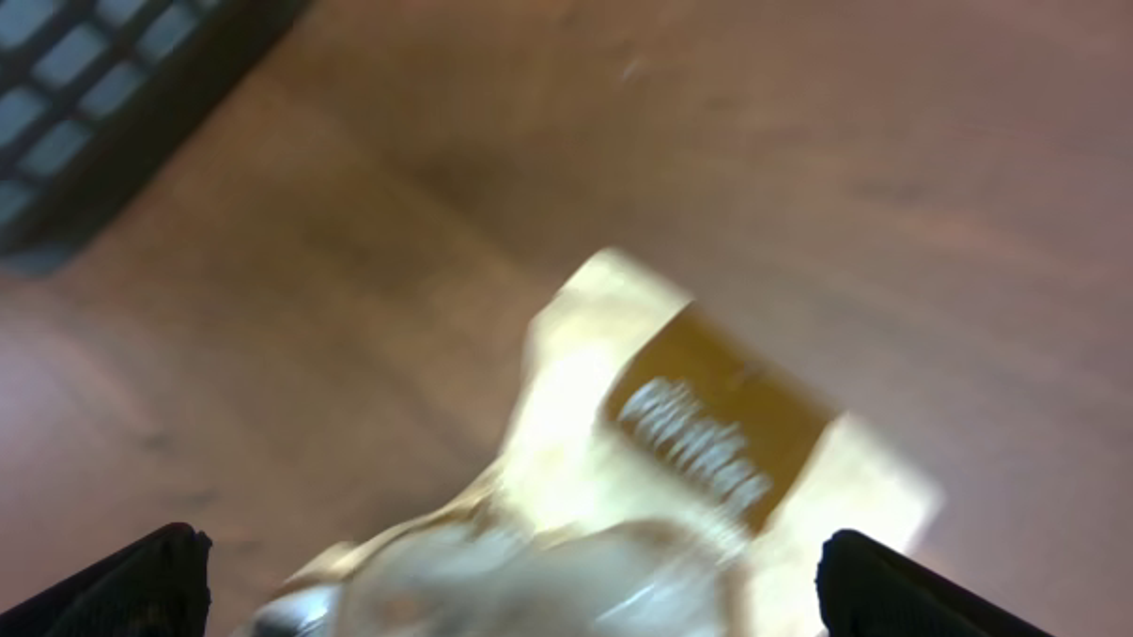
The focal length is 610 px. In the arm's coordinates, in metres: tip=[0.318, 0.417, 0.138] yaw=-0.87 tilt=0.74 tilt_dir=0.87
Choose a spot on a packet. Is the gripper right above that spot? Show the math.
Packet: pixel (619, 557)
Where the gripper would land: (584, 538)
Error right in the picture ≈ 0.012 m
Error up in the picture ≈ -0.006 m
Picture right, in the arm's axes = (cos(yaw), sin(yaw)) = (cos(-0.87), sin(-0.87)) = (0.645, -0.764)
Picture up, in the arm's axes = (-sin(yaw), cos(yaw)) = (0.764, 0.645)
Move = error right × picture right + error up × picture up = 0.012 × (0.645, -0.764) + (-0.006) × (0.764, 0.645) = (0.003, -0.013) m
Goal = tip + move = (0.318, 0.417) + (0.003, -0.013) = (0.321, 0.404) m
Length of the move = √(0.003² + (-0.013)²) = 0.013 m
Lined up (within 0.02 m)? 0.013 < 0.02, so yes
